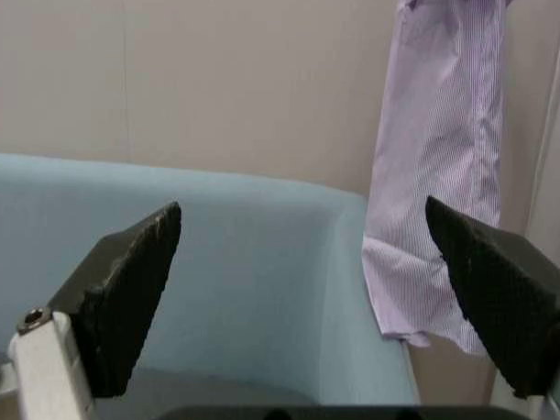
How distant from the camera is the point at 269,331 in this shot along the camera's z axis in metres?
0.400

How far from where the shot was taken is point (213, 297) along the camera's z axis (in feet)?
1.282

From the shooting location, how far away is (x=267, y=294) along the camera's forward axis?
15.54 inches

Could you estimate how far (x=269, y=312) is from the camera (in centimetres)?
39.4

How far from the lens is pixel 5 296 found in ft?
1.360

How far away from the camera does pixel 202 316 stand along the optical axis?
39.6cm

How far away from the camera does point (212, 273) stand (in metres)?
0.387

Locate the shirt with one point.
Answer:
(442, 167)

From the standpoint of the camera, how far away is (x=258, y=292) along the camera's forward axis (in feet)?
1.291
